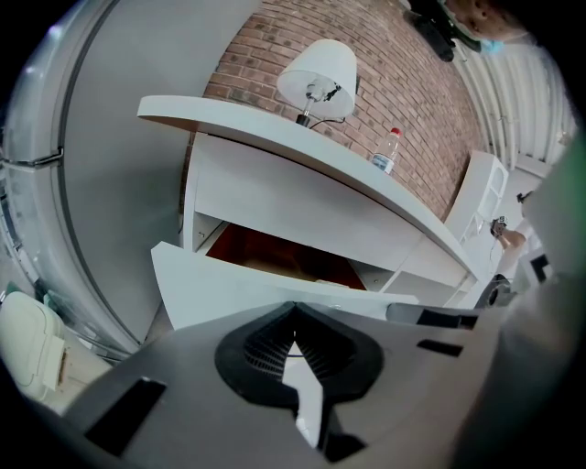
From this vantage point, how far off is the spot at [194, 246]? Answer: 15.4 centimetres.
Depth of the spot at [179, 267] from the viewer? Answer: 9.2 centimetres.
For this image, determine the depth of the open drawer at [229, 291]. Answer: 10.2 centimetres.
